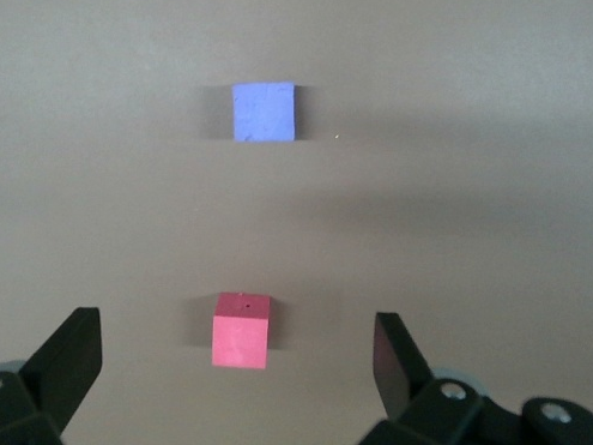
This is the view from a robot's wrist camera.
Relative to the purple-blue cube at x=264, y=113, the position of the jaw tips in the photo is lower.
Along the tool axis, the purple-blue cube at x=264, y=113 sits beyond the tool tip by 31.7 centimetres.
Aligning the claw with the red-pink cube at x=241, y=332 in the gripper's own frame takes 1.9 centimetres to the left and 15.3 centimetres down.
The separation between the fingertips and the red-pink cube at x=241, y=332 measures 36.3 centimetres.
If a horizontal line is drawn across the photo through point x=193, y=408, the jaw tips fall above it.
